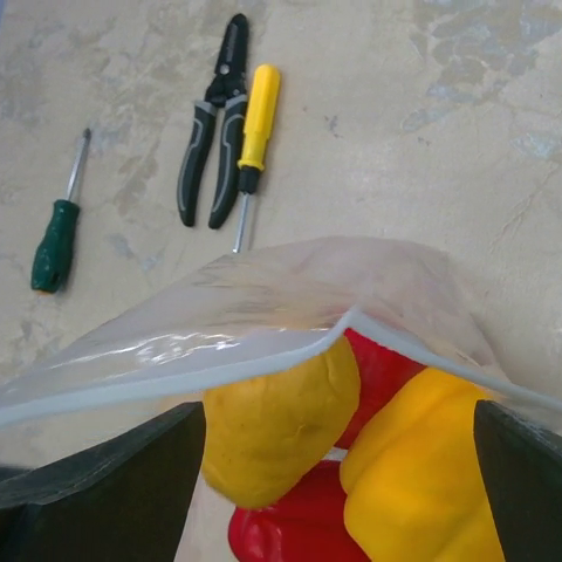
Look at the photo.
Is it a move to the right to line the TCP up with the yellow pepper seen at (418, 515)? Yes
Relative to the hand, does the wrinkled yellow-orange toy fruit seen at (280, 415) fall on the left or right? Left
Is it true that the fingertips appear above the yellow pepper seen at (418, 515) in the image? Yes
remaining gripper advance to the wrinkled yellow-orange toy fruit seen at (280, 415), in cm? Approx. 2.9cm
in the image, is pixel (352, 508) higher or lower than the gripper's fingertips Lower
